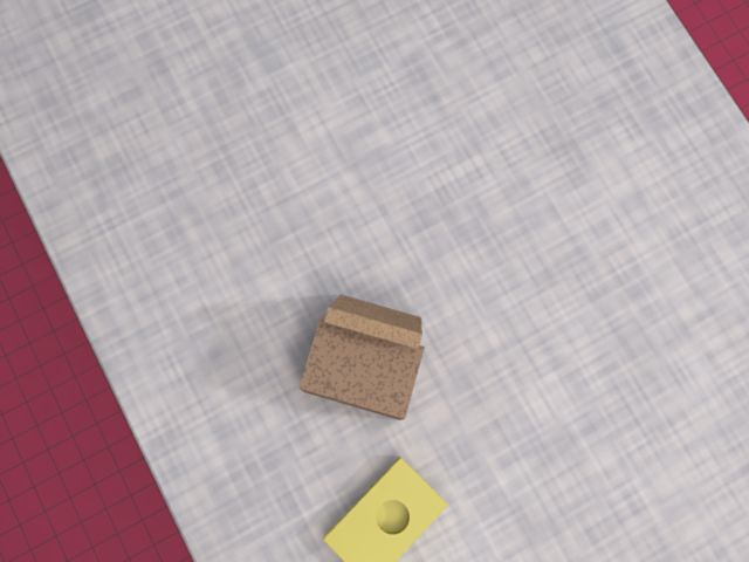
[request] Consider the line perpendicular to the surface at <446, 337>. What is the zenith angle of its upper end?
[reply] 0 degrees
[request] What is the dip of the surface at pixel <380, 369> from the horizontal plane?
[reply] 0 degrees
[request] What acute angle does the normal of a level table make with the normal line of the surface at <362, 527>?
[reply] 0 degrees
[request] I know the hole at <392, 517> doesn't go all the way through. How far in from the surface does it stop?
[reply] 0.5 in
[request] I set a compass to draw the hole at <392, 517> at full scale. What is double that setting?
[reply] 0.9 in
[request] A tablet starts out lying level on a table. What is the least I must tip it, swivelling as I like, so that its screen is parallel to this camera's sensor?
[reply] 11 degrees
